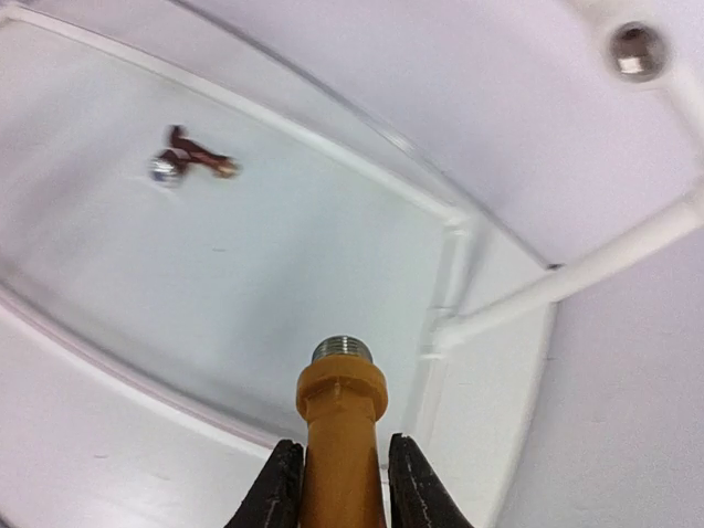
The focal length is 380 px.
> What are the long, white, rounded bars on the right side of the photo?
White pipes or tubes
> Estimate the distance between the camera and point (x=148, y=496). Tell me briefly.
Around 27.4 centimetres.
> Please compute the straight-line distance between point (x=494, y=411) and the point at (x=342, y=430). Tell me briefly.
I'd say 45.2 centimetres.
> delta depth point (x=178, y=119) vs point (x=200, y=390)? Tell me briefly.
It's 11.2 centimetres deeper.
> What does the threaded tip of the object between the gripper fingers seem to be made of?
It seems to be made of metal.
> Where along the depth axis is the point at (x=342, y=430), counting from the camera? Tell me briefly.
Roughly 8.7 centimetres from the viewpoint.
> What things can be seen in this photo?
Black gripper fingers, a yellow-orange fitting with a threaded end, white pipes, a pale panel with a white border, and a small reddish-brown and silver item.
